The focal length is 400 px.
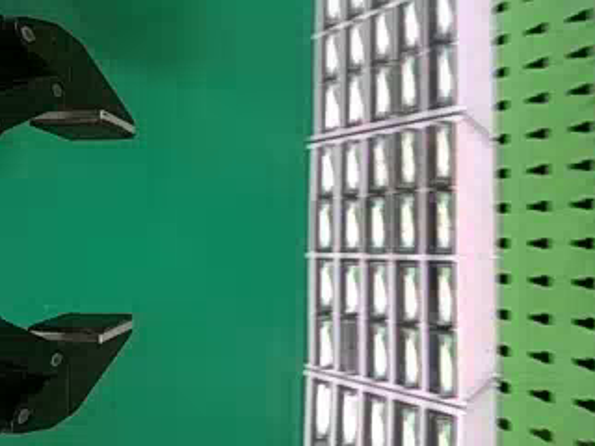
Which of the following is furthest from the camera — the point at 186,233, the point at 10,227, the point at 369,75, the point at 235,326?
the point at 369,75

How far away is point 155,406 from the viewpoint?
15.68 inches

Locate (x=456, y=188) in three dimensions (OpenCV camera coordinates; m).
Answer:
(0.179, -0.039, 0.448)

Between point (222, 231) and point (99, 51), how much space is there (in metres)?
0.217

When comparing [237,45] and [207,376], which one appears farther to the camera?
[237,45]

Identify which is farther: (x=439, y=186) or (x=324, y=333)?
(x=324, y=333)

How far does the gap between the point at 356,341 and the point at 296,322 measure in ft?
0.295

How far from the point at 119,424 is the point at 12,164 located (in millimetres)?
247

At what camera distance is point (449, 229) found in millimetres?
453

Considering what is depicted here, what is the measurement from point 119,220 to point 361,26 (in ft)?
1.352

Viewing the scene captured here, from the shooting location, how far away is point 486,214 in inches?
20.71

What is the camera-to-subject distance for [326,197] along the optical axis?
564 mm

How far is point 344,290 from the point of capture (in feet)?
1.762

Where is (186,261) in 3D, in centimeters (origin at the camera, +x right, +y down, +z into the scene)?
(-11.9, 4.1, 43.4)

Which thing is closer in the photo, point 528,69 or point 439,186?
point 439,186

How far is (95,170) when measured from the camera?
0.364 metres

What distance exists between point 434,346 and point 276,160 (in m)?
0.305

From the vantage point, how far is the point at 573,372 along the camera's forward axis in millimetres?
491

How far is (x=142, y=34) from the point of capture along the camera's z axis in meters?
0.403

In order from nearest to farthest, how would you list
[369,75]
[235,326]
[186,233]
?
1. [186,233]
2. [235,326]
3. [369,75]

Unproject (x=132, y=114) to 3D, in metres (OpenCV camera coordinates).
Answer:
(-0.160, -0.106, 0.394)

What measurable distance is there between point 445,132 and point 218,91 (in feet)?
0.880

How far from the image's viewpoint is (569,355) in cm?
49.5
